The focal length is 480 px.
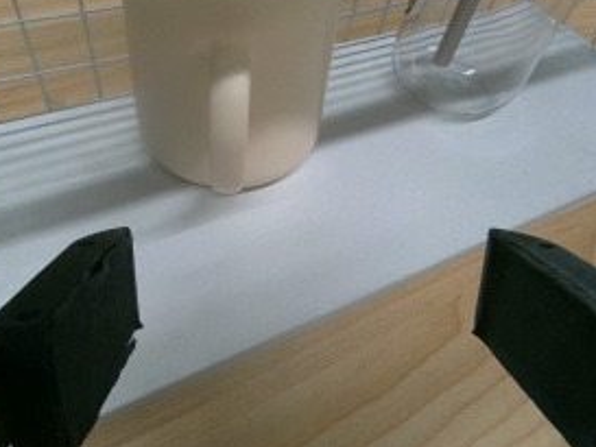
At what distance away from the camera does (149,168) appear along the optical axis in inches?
8.31

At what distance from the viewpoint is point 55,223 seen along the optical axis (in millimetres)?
186

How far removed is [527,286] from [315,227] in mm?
124

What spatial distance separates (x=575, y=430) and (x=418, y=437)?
0.355 ft

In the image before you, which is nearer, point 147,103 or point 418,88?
point 147,103

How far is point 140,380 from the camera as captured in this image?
0.506 feet

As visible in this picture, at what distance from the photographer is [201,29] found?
0.479 ft

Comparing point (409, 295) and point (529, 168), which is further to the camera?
point (529, 168)

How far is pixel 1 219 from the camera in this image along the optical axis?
183 mm

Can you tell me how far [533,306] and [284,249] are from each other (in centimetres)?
12.0

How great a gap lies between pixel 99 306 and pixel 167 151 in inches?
5.01

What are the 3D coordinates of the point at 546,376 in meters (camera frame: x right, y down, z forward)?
(0.041, 0.025, 0.081)

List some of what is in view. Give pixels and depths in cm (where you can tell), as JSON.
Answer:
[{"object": "clear glass", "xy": [481, 42]}, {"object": "cream mug", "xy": [234, 70], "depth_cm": 13.4}]

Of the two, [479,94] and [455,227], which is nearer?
[455,227]

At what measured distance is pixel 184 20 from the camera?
0.145m

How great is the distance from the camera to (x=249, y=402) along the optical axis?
0.560 feet

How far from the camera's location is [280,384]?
6.96 inches

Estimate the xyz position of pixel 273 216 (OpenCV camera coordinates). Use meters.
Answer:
(-0.011, -0.003, 0.205)
